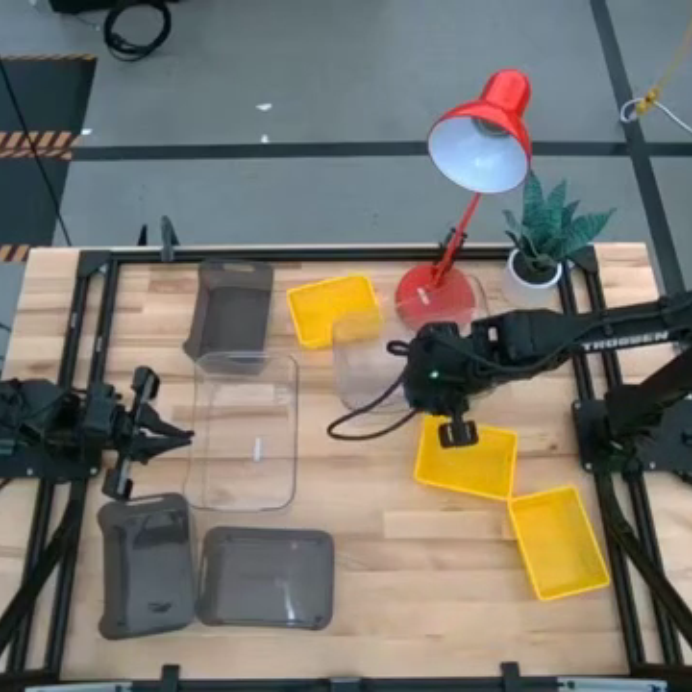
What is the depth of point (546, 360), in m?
0.704
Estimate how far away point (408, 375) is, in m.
0.829
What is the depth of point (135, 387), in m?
0.839
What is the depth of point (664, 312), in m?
0.668
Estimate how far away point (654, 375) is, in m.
0.844
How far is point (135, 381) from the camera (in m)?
0.842
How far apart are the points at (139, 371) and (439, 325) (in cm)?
42.8
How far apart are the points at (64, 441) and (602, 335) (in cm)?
69.9
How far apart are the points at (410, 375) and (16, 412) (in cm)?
50.4
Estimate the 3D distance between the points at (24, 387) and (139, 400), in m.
0.147
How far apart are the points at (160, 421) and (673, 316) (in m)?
0.642
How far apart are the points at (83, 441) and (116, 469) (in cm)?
7.4
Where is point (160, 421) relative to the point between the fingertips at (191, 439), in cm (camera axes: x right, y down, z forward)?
-4.2, -2.4, 0.0
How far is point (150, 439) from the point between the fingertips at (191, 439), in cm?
5.3
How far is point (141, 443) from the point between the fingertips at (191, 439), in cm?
6.5
